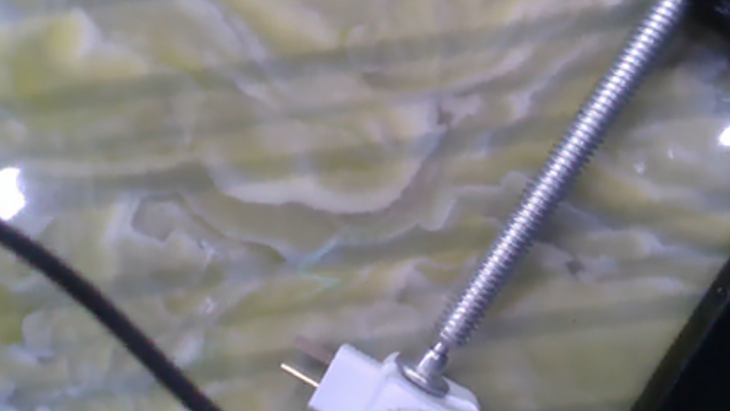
Query: What's the camera depth reading for the surface at [557, 401] (cm)?
Result: 31.8
Query: What depth does the camera see the surface at [25, 341] at (cm)?
Result: 33.8
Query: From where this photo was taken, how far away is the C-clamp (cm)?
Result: no C-clamp visible
Query: Depth reading at the white socket (cm)?
Result: 29.7
